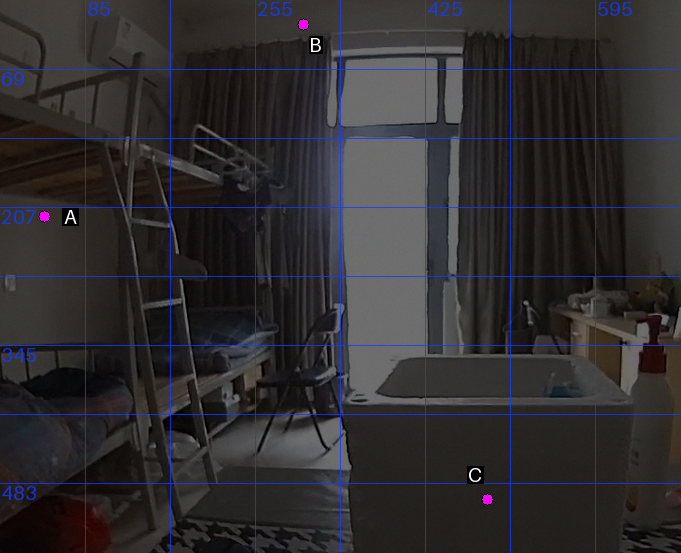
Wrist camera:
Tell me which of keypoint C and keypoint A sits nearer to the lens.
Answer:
keypoint C
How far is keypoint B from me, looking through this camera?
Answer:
407 cm
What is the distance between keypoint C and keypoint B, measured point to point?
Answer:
433 cm
